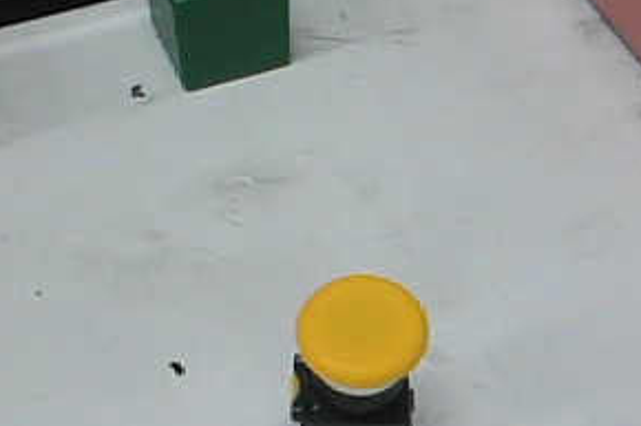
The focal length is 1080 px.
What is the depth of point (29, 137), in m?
0.443
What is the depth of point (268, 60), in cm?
46.4
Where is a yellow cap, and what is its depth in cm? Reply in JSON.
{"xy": [363, 329], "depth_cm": 30.7}
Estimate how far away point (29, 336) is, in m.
0.390
